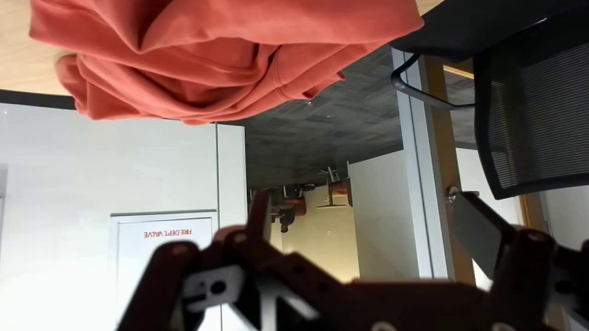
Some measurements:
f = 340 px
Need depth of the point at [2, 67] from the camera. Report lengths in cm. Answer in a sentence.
In camera coordinates, the point at [2, 67] has a depth of 48.9 centimetres.
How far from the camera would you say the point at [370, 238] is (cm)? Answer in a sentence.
In this image, the depth of the point at [370, 238] is roughly 451.6 centimetres.
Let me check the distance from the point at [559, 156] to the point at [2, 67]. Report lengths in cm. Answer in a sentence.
The distance of the point at [559, 156] from the point at [2, 67] is about 128.5 centimetres.
